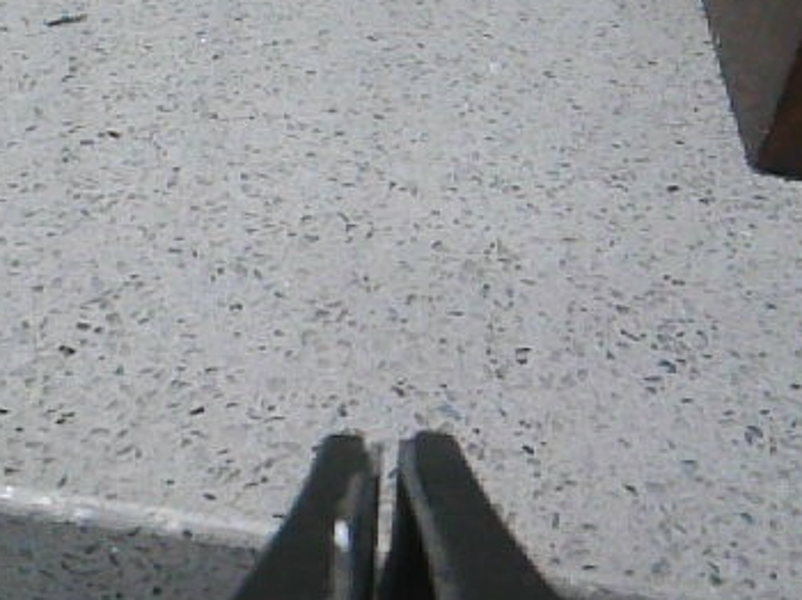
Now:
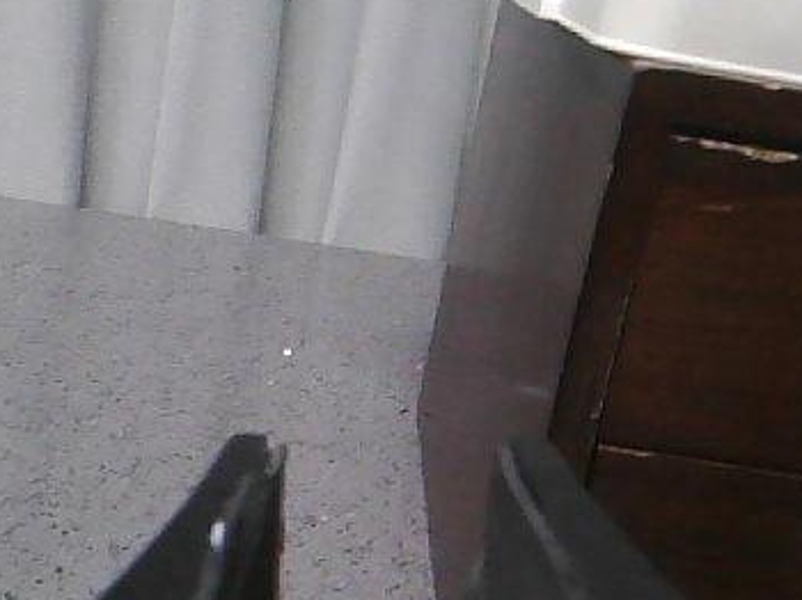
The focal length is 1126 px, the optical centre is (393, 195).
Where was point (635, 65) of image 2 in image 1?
out of view
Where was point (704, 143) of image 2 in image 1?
out of view
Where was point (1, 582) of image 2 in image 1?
out of view
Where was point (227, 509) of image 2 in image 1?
on the gripper
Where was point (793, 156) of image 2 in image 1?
out of view
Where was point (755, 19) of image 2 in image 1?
out of view
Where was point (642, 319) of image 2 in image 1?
out of view
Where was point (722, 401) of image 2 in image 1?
out of view
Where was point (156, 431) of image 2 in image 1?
out of view
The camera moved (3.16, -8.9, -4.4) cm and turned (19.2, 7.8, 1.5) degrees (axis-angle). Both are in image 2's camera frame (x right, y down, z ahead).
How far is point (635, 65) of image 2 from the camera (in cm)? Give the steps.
In image 1: out of view, so can't triangulate
Depth by eye ≈ 26.7 cm
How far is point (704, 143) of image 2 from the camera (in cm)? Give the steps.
In image 1: out of view, so can't triangulate
Depth by eye ≈ 26.7 cm
